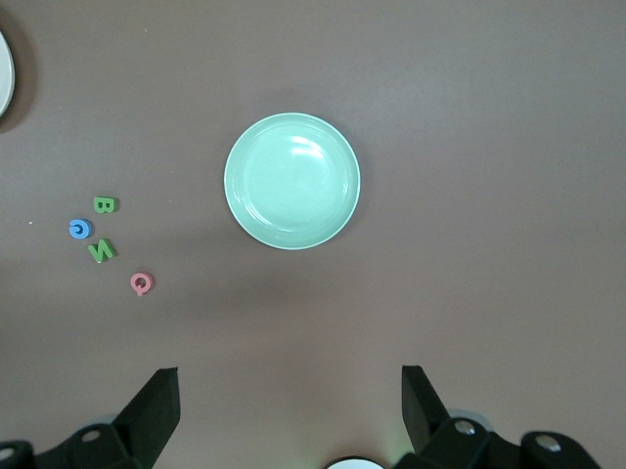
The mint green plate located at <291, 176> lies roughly 0.433 m from the fingertips.
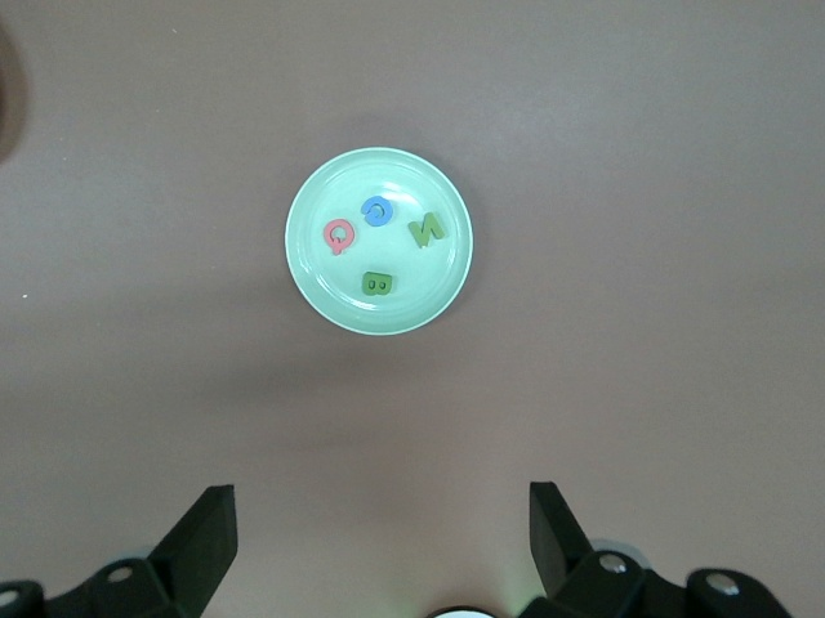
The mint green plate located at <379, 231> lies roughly 0.409 m from the fingertips.
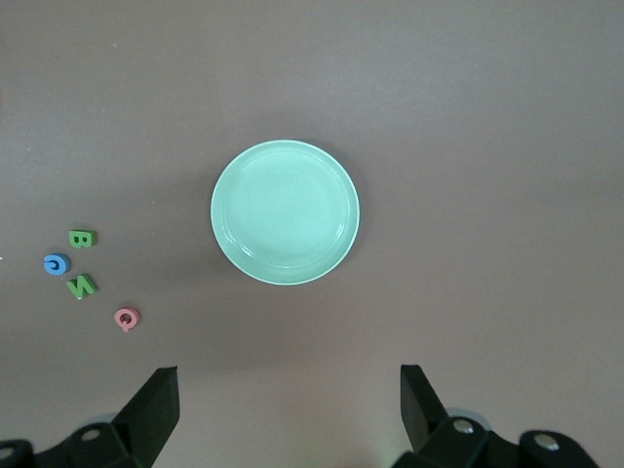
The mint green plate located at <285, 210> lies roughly 0.372 m from the fingertips.
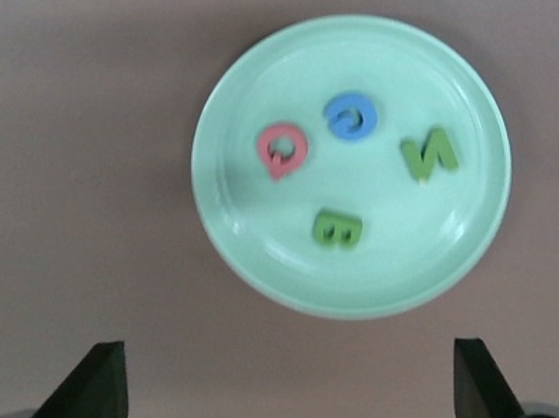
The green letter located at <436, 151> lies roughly 0.216 m from the fingertips.
